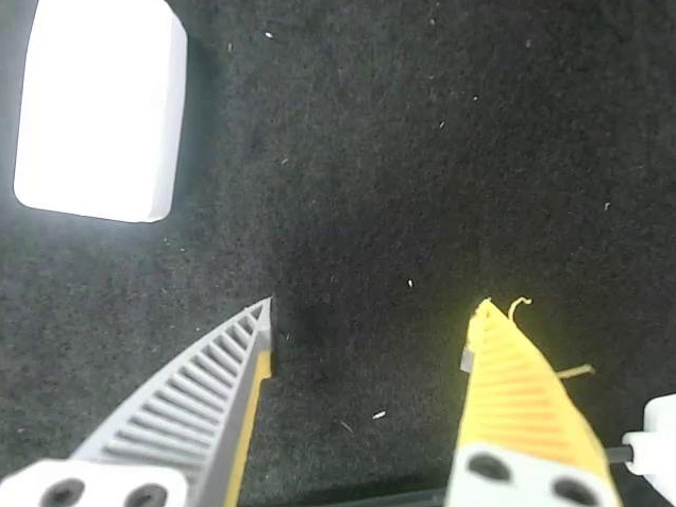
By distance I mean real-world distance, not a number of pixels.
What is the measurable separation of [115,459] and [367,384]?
7.9 cm

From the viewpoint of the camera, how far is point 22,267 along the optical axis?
0.131 metres

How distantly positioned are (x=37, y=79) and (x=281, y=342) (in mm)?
88

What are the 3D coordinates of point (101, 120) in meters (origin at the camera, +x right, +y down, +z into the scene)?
(-0.053, -0.030, 0.107)

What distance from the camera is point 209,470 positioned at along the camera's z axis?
76 millimetres

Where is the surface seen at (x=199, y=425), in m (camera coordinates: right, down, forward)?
(-0.024, 0.030, 0.084)

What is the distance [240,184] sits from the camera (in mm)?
131

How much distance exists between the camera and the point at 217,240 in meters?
0.133

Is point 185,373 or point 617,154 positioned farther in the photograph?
point 617,154

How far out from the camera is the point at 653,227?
14.1 cm

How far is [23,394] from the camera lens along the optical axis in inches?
5.32

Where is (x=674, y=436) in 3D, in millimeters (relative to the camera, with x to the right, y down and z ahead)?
(98, 53, 144)

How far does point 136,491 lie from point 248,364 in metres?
0.035

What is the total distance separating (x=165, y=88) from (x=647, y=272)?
140mm

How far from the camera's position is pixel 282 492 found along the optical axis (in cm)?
14.5

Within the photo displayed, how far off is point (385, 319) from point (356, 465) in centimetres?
4.5

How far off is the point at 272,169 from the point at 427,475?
101 millimetres

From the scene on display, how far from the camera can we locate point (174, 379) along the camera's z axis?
9.4cm

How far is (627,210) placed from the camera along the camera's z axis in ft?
0.458

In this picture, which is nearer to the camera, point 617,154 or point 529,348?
point 529,348
